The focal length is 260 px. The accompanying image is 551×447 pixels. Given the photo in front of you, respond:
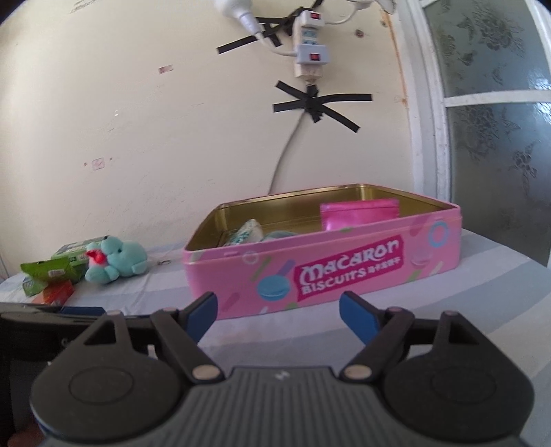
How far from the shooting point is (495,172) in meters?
0.36

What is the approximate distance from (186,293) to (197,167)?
30.1 centimetres

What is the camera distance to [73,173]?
1.441ft

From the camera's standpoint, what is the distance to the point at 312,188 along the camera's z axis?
51.1 cm

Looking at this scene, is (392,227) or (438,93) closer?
(392,227)

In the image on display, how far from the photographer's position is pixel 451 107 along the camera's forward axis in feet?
1.40

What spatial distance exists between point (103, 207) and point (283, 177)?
421 millimetres

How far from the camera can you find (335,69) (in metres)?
0.47

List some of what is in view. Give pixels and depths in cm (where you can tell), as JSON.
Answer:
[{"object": "pink pouch", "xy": [358, 213], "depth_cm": 29.6}, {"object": "teal plush toy", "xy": [115, 259], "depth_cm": 32.7}, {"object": "power strip", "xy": [310, 45], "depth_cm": 38.9}, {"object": "frosted window", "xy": [492, 120]}, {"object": "pink biscuit tin", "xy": [344, 264], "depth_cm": 22.8}]

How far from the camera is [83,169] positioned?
44.3 cm

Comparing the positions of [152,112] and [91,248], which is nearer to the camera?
[91,248]

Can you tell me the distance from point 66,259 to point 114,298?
0.568 ft

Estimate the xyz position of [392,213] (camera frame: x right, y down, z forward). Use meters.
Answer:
(0.131, -0.030, 0.285)

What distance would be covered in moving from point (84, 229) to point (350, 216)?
1.940ft

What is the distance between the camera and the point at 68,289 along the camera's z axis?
0.30m

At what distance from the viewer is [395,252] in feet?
0.76

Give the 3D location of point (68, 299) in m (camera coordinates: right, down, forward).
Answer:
(-0.339, 0.096, 0.288)

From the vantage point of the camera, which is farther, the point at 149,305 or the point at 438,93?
the point at 438,93
